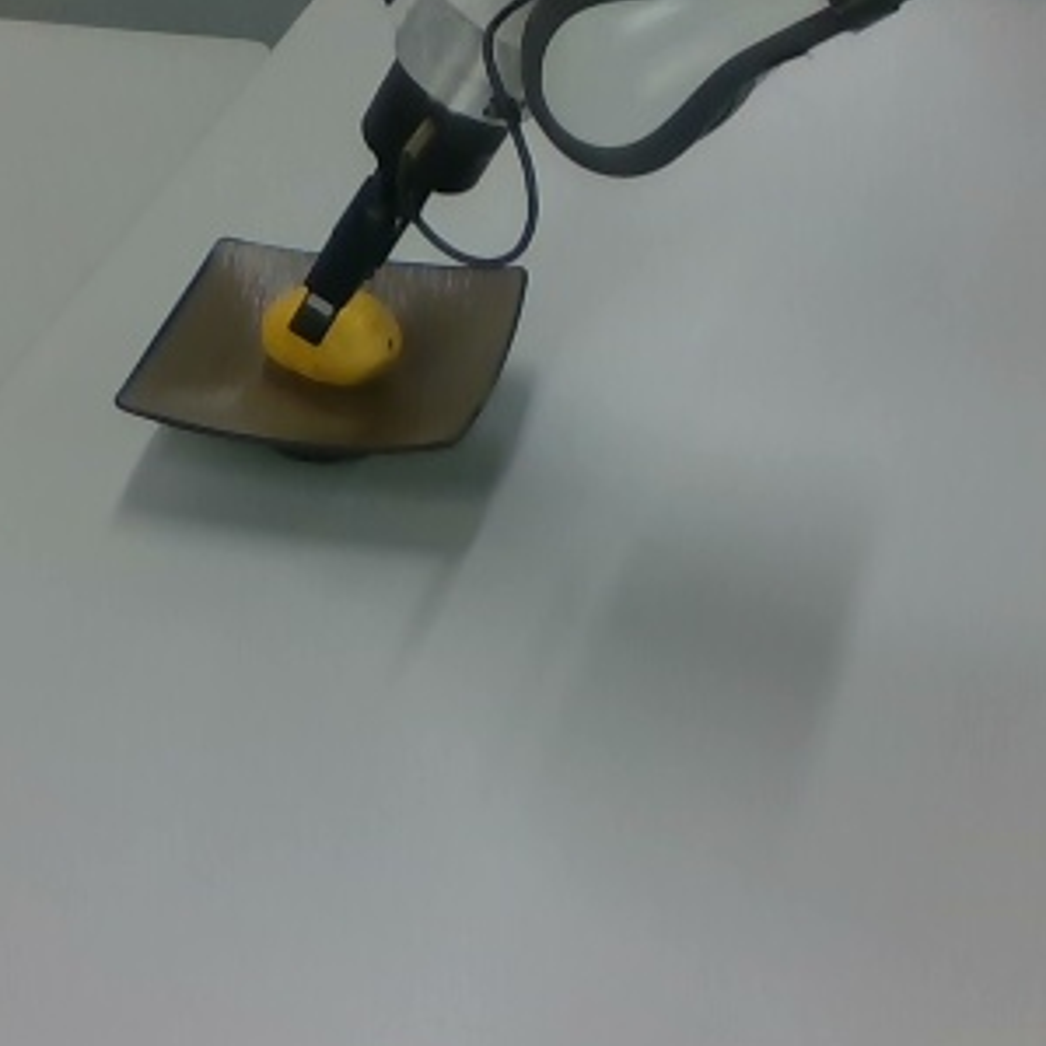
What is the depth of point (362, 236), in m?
1.162
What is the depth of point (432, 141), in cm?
115.3
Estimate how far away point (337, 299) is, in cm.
118.3
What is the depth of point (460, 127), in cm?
114.5
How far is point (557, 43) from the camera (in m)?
0.995
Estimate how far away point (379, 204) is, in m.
1.172
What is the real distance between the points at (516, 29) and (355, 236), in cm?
14.2
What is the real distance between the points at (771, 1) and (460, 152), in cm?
23.8
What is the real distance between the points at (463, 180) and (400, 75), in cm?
6.7
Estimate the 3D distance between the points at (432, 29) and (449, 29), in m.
0.012
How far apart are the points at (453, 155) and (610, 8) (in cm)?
18.9
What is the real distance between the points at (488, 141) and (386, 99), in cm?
6.0
